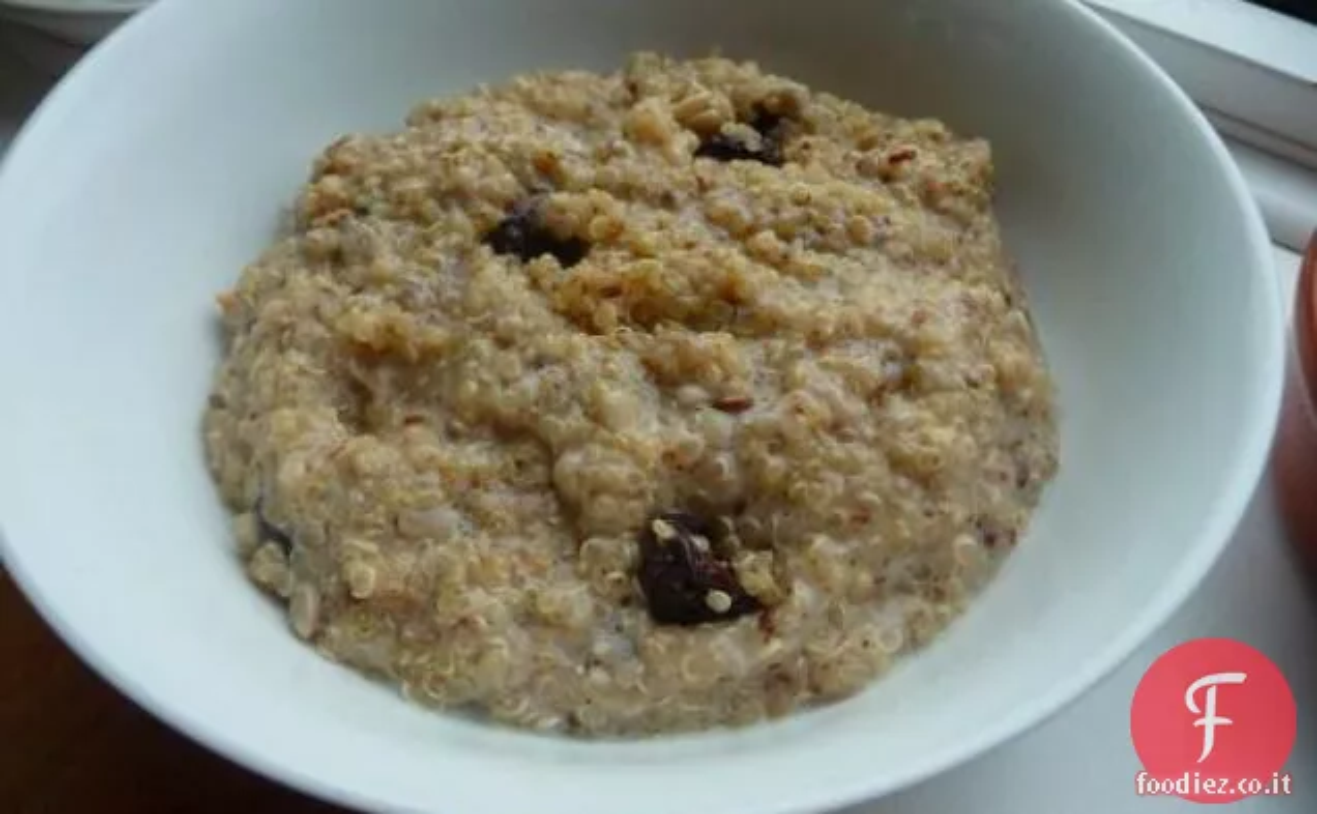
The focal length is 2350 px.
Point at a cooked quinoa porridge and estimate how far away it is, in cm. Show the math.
Pixel: (634, 396)
Endpoints: (206, 440), (1044, 365)
Apparent size = √((1044 - 206)² + (440 - 365)²) = 841 px
Real size ≈ 11.1 cm
Distance = focal length · real size / apparent size = 2350 · 11.1 / 841 = 31.0 cm
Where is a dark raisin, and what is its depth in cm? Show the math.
Pixel: (688, 572)
Endpoints: (649, 520), (723, 620)
Apparent size = √((723 - 649)² + (620 - 520)²) = 124 px
Real size ≈ 1.6 cm
Distance = focal length · real size / apparent size = 2350 · 1.6 / 124 = 30.3 cm
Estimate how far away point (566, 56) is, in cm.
36.9
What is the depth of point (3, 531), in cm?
28.4
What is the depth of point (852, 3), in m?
0.36
